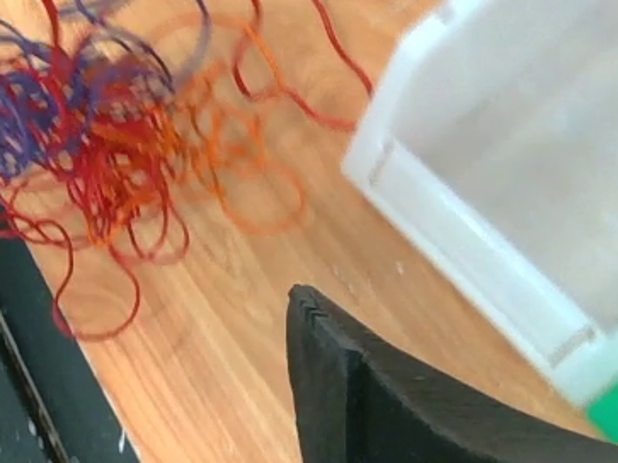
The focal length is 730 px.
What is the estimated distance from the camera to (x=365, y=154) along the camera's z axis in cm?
28.9

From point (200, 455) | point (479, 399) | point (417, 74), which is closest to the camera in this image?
point (479, 399)

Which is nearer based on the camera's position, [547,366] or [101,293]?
[547,366]

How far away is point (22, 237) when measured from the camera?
36.2 cm

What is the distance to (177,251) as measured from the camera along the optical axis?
0.341 meters

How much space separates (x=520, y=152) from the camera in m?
0.318

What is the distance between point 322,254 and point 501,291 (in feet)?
0.273

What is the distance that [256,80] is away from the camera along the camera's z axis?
358 mm

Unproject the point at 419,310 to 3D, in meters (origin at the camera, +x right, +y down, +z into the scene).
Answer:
(0.042, 0.032, 0.310)

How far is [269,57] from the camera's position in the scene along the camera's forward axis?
360 millimetres

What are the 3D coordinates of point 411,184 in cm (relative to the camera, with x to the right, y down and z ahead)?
(3.6, -1.7, 28.1)

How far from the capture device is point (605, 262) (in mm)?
300

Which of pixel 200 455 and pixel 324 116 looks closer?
pixel 200 455

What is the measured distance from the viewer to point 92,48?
384 millimetres

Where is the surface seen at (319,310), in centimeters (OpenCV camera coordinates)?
(0.1, 1.3, 12.9)

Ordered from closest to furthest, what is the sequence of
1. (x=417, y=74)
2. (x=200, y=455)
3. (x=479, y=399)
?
(x=479, y=399) < (x=417, y=74) < (x=200, y=455)

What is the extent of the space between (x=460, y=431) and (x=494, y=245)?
0.633 ft

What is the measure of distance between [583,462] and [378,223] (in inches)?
10.34

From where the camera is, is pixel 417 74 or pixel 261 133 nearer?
pixel 417 74

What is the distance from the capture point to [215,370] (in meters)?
0.321

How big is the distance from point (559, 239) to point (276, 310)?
115 millimetres

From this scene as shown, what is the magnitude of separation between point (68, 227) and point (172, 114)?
0.078m

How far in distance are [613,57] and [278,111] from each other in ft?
0.457
